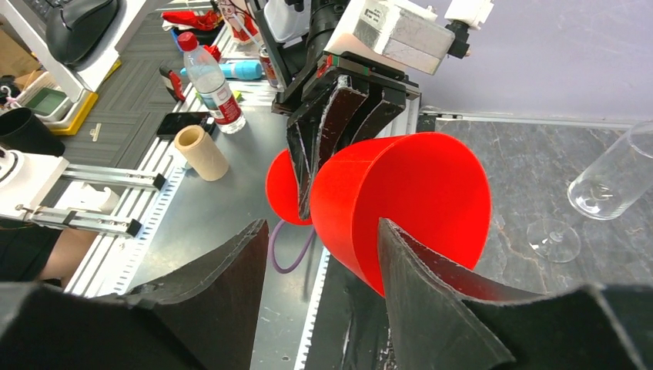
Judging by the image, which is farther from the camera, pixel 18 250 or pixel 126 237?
pixel 18 250

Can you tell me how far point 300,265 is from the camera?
55.9cm

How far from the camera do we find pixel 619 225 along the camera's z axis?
1.663 feet

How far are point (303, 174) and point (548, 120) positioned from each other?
1.906 feet

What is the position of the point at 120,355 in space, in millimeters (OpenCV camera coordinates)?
(-29, 24, 47)

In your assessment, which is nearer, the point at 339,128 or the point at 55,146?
the point at 339,128

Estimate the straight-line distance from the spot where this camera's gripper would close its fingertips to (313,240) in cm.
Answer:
43.7

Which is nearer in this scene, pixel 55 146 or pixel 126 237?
pixel 126 237

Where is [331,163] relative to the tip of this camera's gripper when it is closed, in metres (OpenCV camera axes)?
(0.005, -0.030, 0.039)

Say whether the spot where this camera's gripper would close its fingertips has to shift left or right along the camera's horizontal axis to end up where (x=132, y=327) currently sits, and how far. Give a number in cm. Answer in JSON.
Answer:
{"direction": "left", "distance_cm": 2.6}

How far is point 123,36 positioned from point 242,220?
14.17 inches

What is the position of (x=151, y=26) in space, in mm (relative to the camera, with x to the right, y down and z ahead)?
(-1411, -1297, 2679)

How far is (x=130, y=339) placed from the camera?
1.93 inches

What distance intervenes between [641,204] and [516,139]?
0.21m

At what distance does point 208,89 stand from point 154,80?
195.6 centimetres

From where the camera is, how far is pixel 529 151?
0.60m

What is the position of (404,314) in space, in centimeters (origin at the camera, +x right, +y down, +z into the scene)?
(2.3, 3.7, 9.6)

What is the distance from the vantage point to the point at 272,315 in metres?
0.52

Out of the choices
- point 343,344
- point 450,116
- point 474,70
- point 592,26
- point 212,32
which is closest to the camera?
point 343,344

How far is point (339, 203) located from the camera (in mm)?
157

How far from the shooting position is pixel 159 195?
0.69 m

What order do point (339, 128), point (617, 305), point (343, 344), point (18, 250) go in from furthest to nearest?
point (18, 250), point (343, 344), point (339, 128), point (617, 305)

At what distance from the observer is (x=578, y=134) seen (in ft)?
1.98

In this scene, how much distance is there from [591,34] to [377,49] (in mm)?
569

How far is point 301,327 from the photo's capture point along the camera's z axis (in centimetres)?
50.6

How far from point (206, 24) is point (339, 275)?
3.265 ft

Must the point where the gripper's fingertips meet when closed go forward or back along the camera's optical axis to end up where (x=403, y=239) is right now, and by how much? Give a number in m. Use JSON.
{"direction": "back", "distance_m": 0.036}
